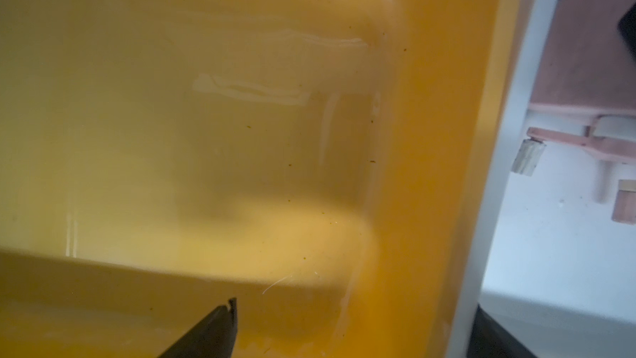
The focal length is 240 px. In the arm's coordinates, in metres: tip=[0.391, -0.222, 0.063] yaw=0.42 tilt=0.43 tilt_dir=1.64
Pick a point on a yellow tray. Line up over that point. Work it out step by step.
Yellow tray: at (246, 122)
Spot straight below the gripper: (329, 264)
Error right in the picture ≈ -0.046 m
Error up in the picture ≈ 0.079 m
Picture right, in the arm's axes = (cos(yaw), sin(yaw)) = (cos(0.42), sin(0.42)) = (0.913, 0.408)
Picture up, in the arm's axes = (-sin(yaw), cos(yaw)) = (-0.408, 0.913)
Move = error right × picture right + error up × picture up = -0.046 × (0.913, 0.408) + 0.079 × (-0.408, 0.913) = (-0.074, 0.053) m
Target = tip + move = (0.391, -0.222) + (-0.074, 0.053) = (0.317, -0.169) m
Distance to move = √((-0.074)² + 0.053²) = 0.091 m
Lined up before the move (within 0.02 m)? 0.091 ≥ 0.02, so no
